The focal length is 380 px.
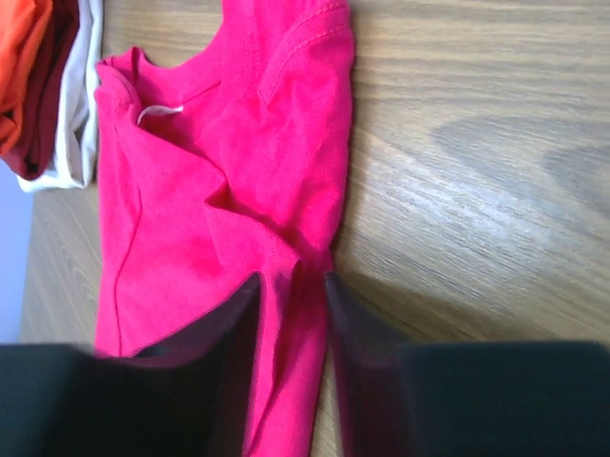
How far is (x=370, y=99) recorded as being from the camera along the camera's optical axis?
0.473ft

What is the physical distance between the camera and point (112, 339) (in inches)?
11.01

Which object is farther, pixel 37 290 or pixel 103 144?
pixel 37 290

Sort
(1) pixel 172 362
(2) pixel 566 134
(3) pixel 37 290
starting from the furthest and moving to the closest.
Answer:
(3) pixel 37 290 > (2) pixel 566 134 > (1) pixel 172 362

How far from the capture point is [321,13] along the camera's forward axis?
137 mm

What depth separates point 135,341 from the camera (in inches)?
9.68

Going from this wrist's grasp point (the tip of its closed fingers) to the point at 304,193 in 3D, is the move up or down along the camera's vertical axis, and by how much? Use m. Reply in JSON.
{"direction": "up", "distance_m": 0.034}

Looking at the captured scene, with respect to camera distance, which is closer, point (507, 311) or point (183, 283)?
point (507, 311)

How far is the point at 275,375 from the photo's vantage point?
0.534 feet

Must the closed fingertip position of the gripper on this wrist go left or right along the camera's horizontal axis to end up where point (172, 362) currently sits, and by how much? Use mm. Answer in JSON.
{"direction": "left", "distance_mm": 17}

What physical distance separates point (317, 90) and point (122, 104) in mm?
155

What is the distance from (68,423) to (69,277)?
1.554 feet

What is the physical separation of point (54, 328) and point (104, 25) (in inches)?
14.63

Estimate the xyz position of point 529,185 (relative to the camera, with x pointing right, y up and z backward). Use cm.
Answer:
(6.4, 1.3, -10.6)

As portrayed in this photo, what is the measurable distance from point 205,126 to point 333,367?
0.169 meters

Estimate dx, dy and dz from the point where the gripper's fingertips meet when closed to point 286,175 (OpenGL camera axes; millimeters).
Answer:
(-3, 42, -4)

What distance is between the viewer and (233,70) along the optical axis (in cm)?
19.0

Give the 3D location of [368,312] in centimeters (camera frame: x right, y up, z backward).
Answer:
(1.6, -2.2, -10.0)

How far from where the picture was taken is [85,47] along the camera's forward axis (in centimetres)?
34.9

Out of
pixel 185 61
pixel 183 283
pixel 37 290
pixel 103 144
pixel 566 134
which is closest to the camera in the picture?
pixel 566 134

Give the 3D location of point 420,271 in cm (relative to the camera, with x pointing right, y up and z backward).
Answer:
(3.9, -1.4, -12.9)

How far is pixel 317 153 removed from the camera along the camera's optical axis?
142 mm

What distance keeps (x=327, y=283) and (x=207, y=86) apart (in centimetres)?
14.6

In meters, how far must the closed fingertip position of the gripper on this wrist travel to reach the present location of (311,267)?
0.009

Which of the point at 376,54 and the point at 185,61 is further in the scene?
the point at 185,61

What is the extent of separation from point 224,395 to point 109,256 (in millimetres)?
244

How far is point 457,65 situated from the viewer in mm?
121
